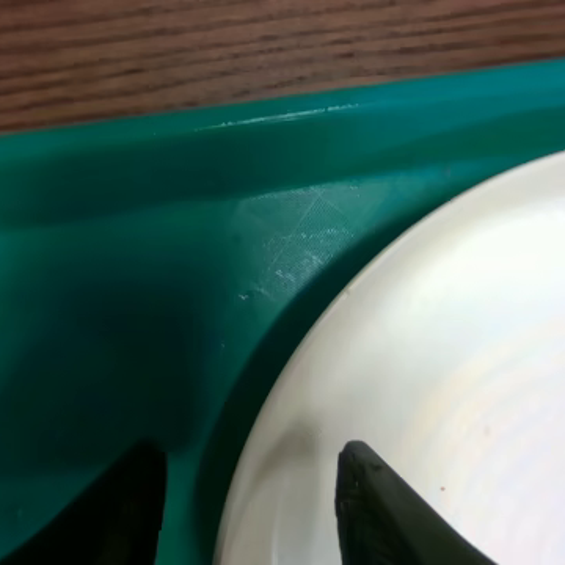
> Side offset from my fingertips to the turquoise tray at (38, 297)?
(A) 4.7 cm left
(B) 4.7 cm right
A
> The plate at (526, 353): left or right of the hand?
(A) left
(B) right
B
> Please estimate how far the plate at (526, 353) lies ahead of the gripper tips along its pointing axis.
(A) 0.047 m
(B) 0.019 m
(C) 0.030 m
C
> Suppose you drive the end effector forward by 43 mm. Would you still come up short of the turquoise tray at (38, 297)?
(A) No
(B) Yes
A
